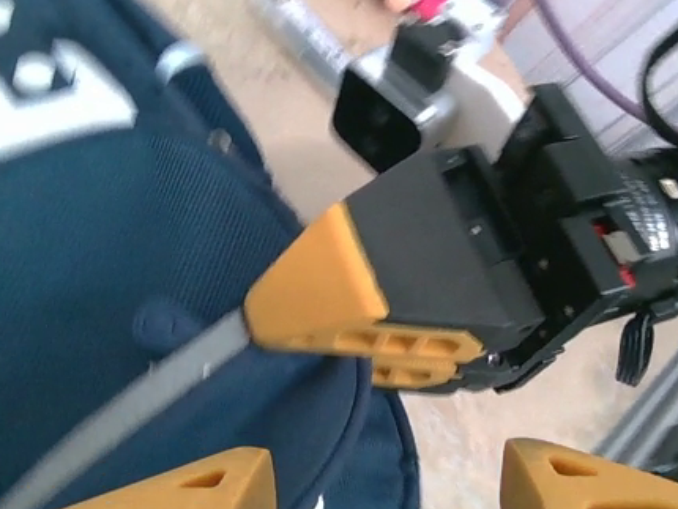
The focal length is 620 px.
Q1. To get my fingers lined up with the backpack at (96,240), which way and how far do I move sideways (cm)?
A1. It's 10.0 centimeters to the left.

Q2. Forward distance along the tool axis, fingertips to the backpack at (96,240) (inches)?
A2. Around 4.7 inches forward.

